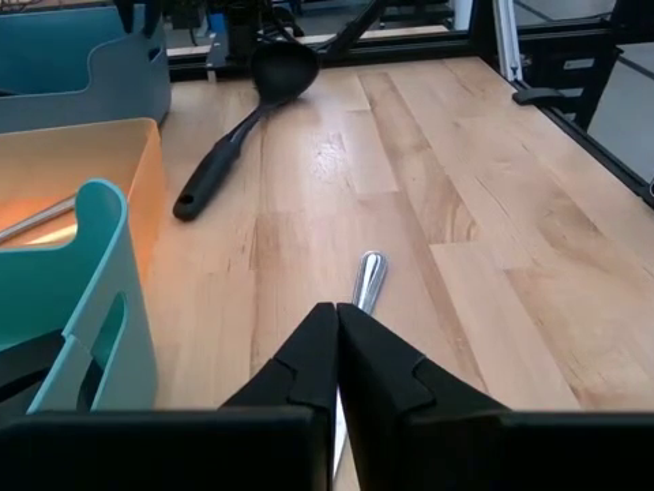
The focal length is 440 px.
How far back from the lens is the knife at (x=365, y=278)? Use cm. Answer in JSON.
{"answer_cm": 33.0}

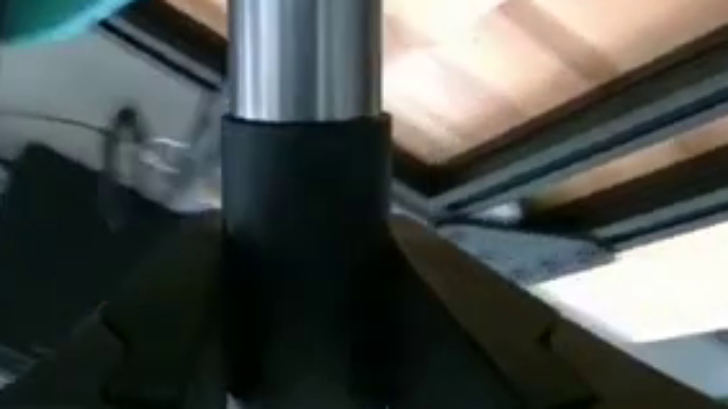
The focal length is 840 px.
How far back from the lens is pixel (x=711, y=227)? Use cm. Answer in JSON.
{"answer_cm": 36.9}

